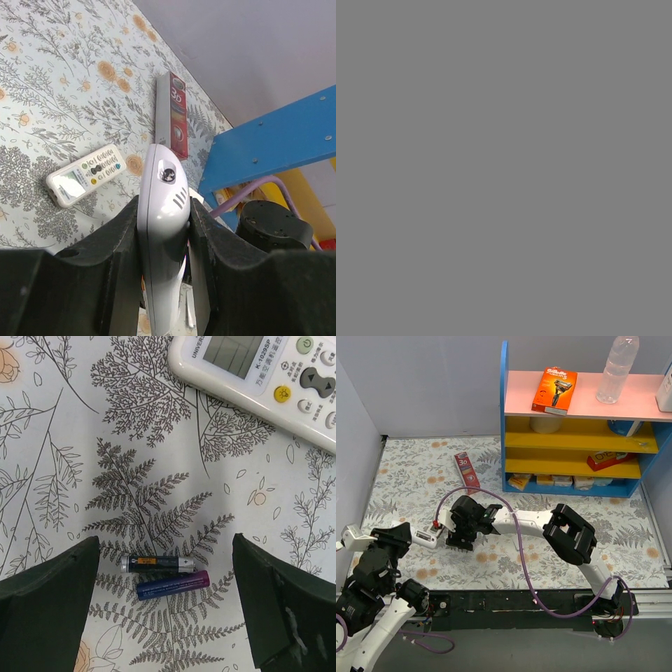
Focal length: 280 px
How far is pixel (106,175) from me, looking through this camera?
(A) 41 cm
(B) 84 cm
Answer:
(A)
How far is the grey-white remote control at (86,175) from me, looking through this camera?
(A) 38 cm
(B) 18 cm
Answer:
(A)
How far is pixel (15,12) from me, looking through this camera?
(A) 40 cm
(B) 71 cm
Answer:
(A)
How far is pixel (24,207) from me, looking through this camera?
(A) 76 cm
(B) 115 cm
(C) 33 cm
(D) 50 cm
Answer:
(C)
How far is pixel (213,252) from me, looking through this camera?
(A) 8 cm
(B) 5 cm
(C) 3 cm
Answer:
(A)
How far is pixel (279,100) from me, looking through this camera?
(A) 45 cm
(B) 76 cm
(C) 27 cm
(D) 16 cm
Answer:
(B)
